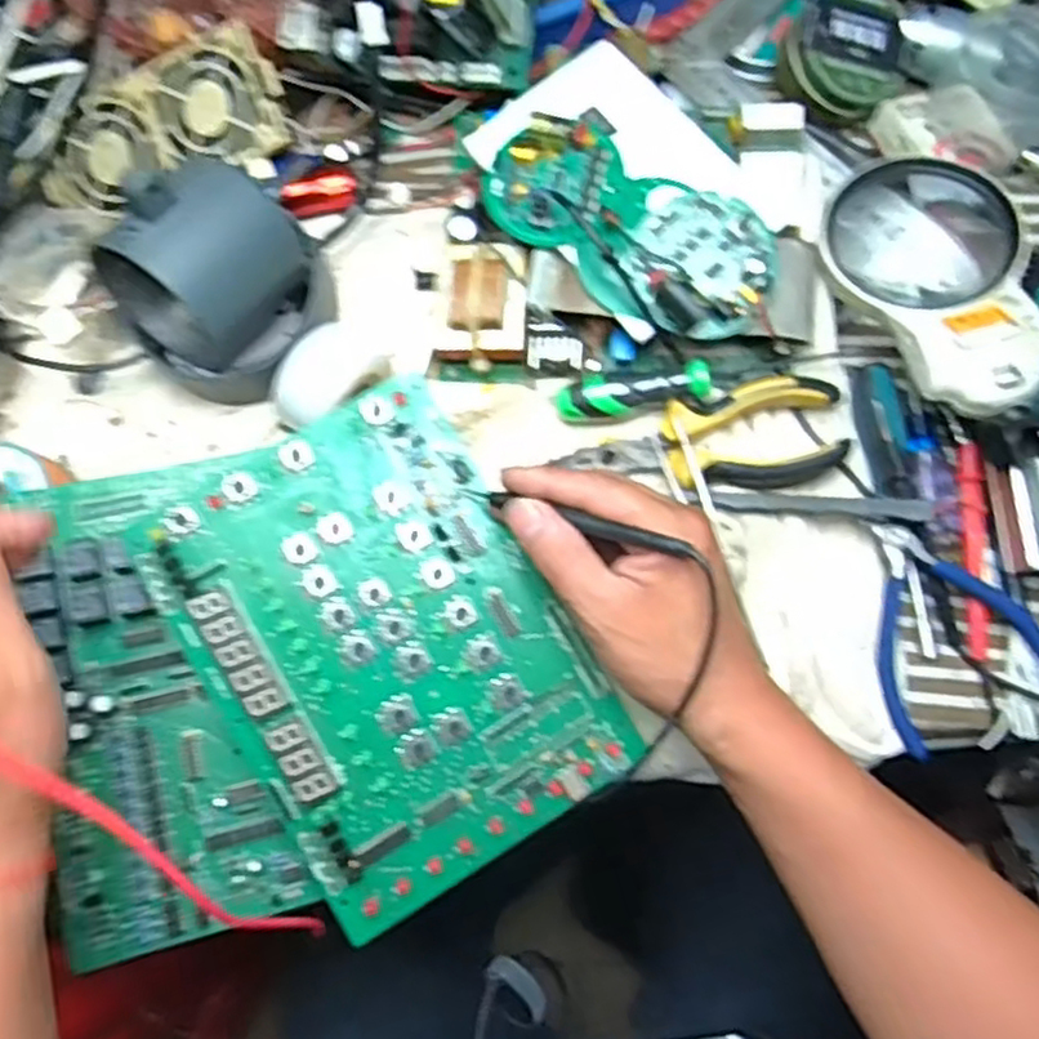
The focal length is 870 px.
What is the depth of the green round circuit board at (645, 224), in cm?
43.9
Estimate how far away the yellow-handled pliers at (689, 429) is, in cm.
43.8
